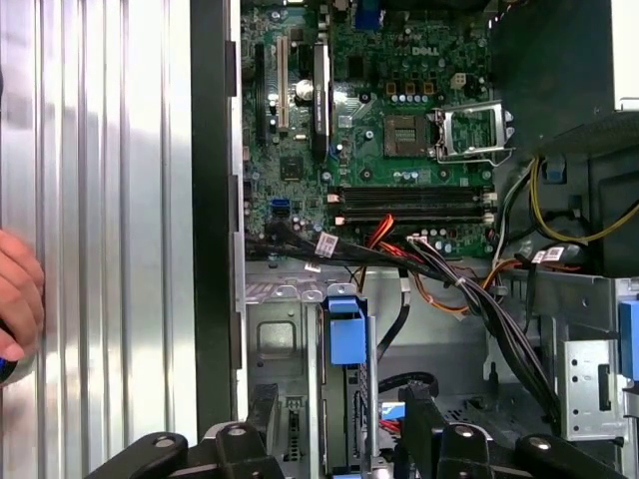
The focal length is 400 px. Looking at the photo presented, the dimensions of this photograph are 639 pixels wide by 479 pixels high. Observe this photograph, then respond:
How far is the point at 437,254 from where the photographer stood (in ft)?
1.085

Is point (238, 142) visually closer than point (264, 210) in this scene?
Yes

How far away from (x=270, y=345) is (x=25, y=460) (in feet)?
0.832

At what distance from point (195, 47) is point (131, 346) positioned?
11.26 inches

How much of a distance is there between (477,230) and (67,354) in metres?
0.413

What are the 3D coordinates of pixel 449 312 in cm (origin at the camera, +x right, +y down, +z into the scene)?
(13.3, 7.0, 39.8)

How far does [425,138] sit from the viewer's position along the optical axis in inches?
14.98

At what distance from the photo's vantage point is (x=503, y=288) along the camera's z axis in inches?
13.86

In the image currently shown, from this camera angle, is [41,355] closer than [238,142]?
No

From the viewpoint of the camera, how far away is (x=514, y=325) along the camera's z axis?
0.996 feet

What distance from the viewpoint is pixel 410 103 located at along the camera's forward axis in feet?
1.245

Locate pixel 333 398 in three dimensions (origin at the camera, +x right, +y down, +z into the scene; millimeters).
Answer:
(10, 93, 238)

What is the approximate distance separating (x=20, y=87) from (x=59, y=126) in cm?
5.2

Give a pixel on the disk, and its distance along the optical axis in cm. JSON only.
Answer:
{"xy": [342, 335], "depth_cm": 23.4}

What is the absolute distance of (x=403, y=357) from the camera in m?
0.395

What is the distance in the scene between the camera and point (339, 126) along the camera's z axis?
1.237 feet

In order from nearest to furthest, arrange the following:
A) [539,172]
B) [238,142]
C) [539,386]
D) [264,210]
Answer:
1. [238,142]
2. [539,386]
3. [264,210]
4. [539,172]

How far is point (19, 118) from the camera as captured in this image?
0.375 meters
